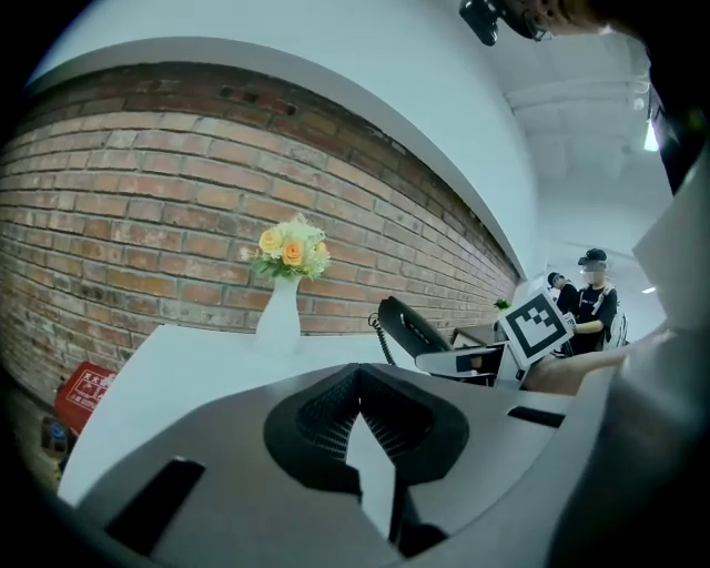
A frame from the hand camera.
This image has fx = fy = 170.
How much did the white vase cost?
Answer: I can't tell its price from a photo.
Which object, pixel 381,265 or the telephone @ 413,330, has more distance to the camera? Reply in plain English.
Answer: Comparing the telephone @ 413,330 and pixel 381,265, the more distant object is pixel 381,265.
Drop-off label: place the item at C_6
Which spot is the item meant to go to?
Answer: C_6
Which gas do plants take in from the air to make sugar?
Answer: Carbon dioxide
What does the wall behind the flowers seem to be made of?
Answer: Reddish-brown bricks
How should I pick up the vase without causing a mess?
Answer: Hold its body gently and keep it upright
